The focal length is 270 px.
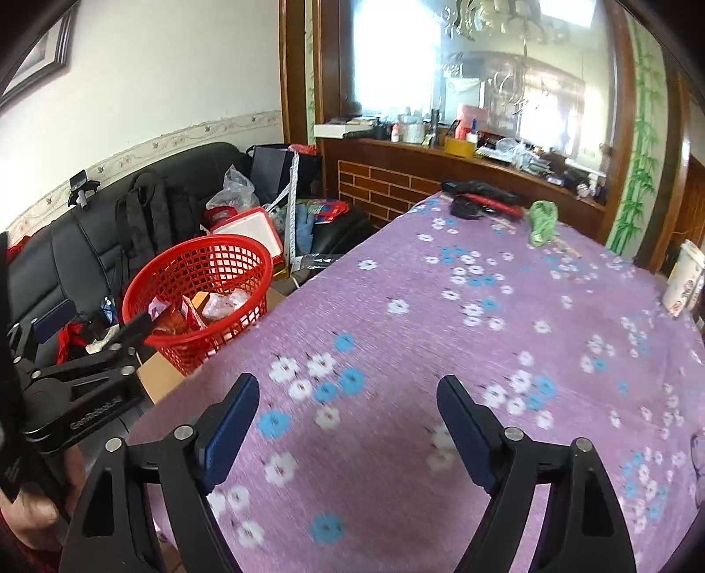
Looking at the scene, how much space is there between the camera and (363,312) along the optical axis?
0.982 feet

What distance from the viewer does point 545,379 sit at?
220 millimetres

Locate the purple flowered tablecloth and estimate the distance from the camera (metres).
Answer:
[440, 331], 0.277 metres

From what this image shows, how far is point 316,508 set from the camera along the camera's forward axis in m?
0.149

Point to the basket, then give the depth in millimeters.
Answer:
[197,286], 389 millimeters

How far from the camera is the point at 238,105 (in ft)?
3.638

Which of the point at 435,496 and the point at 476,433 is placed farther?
the point at 435,496

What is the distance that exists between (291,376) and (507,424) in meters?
0.200

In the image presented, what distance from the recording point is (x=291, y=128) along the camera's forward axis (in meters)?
1.197

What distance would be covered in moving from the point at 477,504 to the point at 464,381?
0.382 feet

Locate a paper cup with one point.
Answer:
(682, 282)

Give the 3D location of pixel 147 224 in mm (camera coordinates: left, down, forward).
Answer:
(636, -253, 657)

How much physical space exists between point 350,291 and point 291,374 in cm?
13.1

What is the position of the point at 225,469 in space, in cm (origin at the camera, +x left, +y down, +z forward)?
(3.9, 5.3, 6.9)

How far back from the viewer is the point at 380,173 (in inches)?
38.56

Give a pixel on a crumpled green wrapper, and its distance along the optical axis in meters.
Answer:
[543, 220], 0.460 meters

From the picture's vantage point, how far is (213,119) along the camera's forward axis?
1.053 m

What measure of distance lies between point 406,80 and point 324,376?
1.231 meters

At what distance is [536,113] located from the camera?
0.594m

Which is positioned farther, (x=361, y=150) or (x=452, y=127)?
(x=361, y=150)
